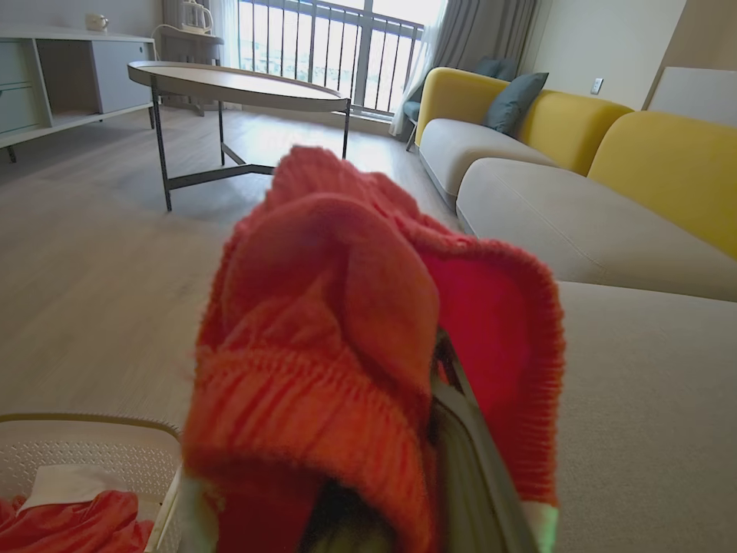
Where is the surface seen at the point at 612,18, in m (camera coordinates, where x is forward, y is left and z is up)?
(1.988, -1.395, 1.488)

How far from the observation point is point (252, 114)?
3315 millimetres

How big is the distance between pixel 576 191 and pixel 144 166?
186.1 cm

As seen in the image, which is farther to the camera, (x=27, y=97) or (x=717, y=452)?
(x=27, y=97)

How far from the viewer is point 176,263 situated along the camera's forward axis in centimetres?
118.8

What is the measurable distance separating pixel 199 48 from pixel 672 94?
2.845m

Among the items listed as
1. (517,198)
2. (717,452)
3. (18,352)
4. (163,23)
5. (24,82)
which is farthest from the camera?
(163,23)

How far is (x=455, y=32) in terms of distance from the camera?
309.3 centimetres

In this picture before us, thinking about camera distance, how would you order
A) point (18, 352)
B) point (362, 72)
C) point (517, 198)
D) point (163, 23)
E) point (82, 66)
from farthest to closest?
point (362, 72), point (163, 23), point (82, 66), point (517, 198), point (18, 352)

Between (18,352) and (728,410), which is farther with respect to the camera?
(18,352)

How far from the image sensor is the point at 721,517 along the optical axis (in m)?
0.239

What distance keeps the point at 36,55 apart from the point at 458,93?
221.9cm

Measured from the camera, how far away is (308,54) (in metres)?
3.392

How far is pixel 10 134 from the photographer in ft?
4.784

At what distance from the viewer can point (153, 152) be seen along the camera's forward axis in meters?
2.072

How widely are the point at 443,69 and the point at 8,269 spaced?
100.05 inches

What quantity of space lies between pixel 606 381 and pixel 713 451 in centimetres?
10.0

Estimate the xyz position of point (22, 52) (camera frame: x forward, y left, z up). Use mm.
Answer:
(1417, 1221, 792)

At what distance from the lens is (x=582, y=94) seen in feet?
7.325

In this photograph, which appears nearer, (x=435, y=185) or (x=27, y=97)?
(x=27, y=97)

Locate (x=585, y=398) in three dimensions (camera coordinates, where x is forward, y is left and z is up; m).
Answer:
(0.332, -0.201, -0.114)

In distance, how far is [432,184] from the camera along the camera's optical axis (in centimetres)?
229.5

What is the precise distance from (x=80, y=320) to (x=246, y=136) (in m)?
1.994
